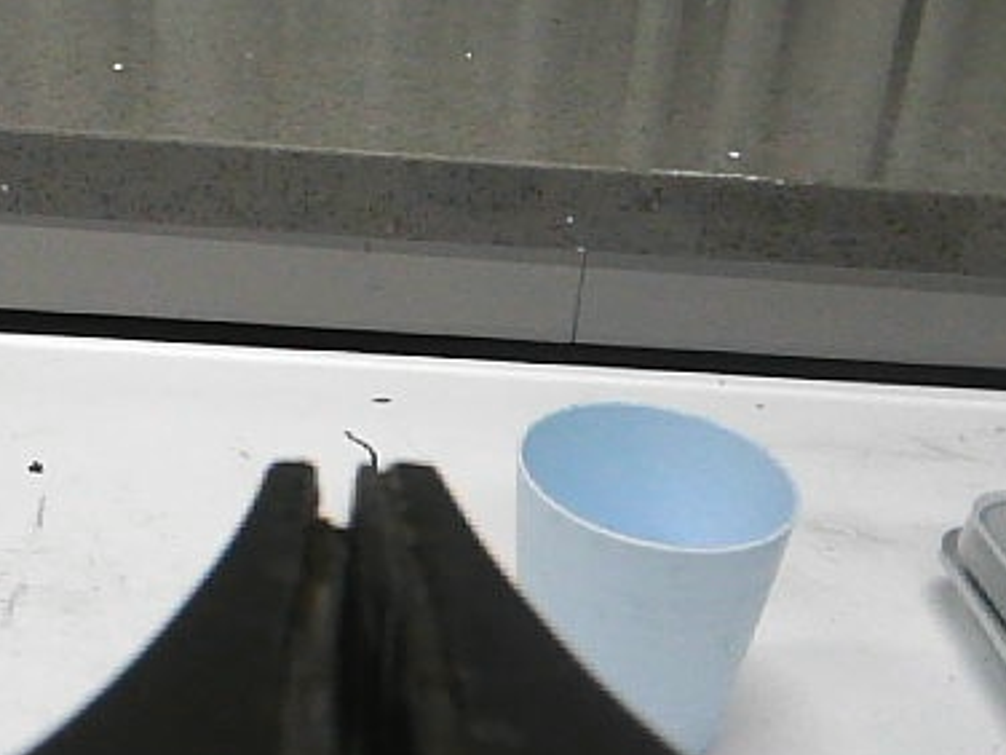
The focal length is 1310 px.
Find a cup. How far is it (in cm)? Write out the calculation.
Pixel: (651, 558)
Endpoints: (518, 517), (760, 611)
Apparent size = sqrt((760 - 518)^2 + (611 - 517)^2) = 260 px
Real size: about 6.6 cm
Distance = focal length * real size / apparent size = 1310 * 6.6 / 260 = 33.3 cm
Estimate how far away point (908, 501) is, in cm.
51.1
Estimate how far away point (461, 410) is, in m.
0.55
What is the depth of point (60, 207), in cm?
57.1
